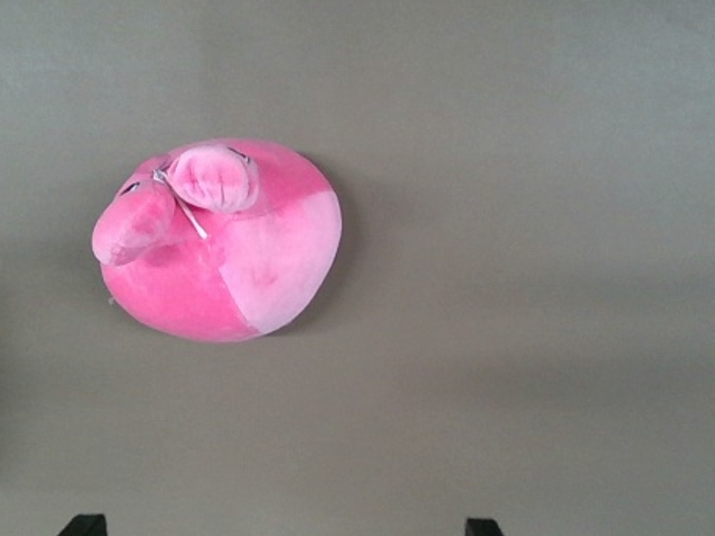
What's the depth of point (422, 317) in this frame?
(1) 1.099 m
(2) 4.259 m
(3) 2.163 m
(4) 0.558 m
(4) 0.558 m
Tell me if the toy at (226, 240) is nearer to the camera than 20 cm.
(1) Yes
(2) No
(2) No
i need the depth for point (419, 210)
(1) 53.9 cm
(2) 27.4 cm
(1) 53.9 cm
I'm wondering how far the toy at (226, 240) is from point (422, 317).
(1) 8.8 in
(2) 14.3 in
(1) 8.8 in
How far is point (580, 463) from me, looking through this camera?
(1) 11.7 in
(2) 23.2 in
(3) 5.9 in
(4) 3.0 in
(2) 23.2 in
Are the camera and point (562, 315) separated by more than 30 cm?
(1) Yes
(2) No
(1) Yes
